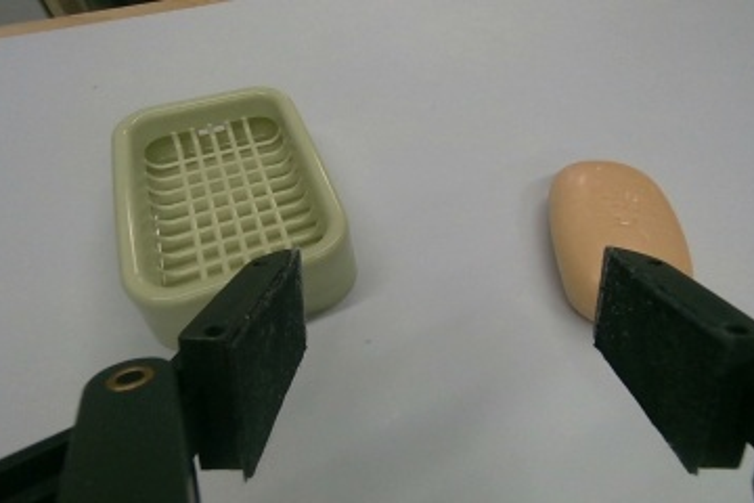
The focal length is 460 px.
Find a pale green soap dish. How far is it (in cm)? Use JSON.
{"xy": [227, 200], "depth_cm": 20.9}
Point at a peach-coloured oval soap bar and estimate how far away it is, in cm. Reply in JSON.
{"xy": [608, 204], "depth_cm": 20.0}
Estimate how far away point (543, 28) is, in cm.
35.0
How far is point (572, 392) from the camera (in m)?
0.171
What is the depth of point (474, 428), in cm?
16.2
